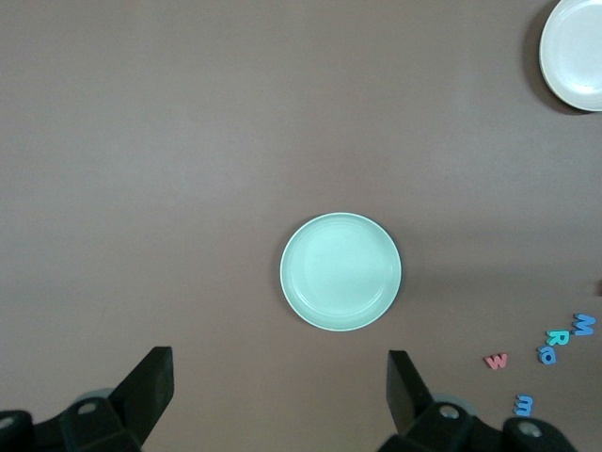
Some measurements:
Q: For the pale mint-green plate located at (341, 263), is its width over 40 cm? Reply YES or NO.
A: NO
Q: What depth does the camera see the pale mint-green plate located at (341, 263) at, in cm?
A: The pale mint-green plate located at (341, 263) sits about 62.2 cm away.
